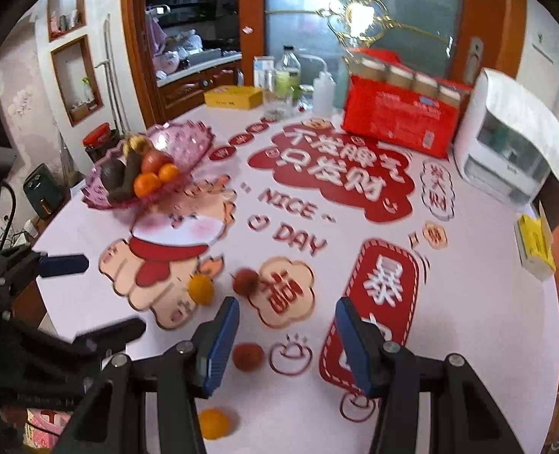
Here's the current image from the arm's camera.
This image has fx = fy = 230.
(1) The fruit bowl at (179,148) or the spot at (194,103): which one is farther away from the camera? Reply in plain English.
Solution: The spot at (194,103) is farther.
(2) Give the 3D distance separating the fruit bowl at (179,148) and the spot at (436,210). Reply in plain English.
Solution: Close to 20.9 inches.
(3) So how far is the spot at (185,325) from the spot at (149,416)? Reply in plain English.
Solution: Estimated: 4.9 inches.
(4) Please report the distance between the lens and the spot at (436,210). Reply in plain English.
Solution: The spot at (436,210) sits about 14.2 inches away.
